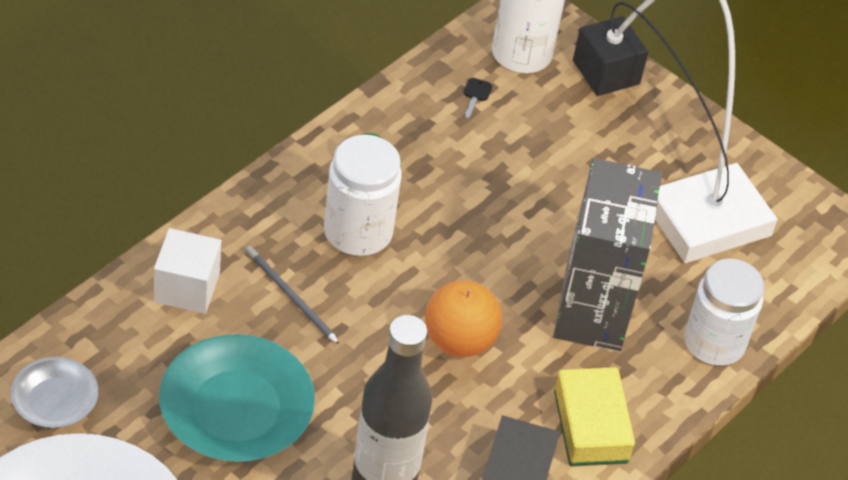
The picture puts pixel (623, 214) at a depth of 2.0 meters.
The depth of pixel (374, 366) is 2.1 meters.
Of pixel (483, 130) and pixel (383, 451), the more distant from the viewpoint is pixel (483, 130).
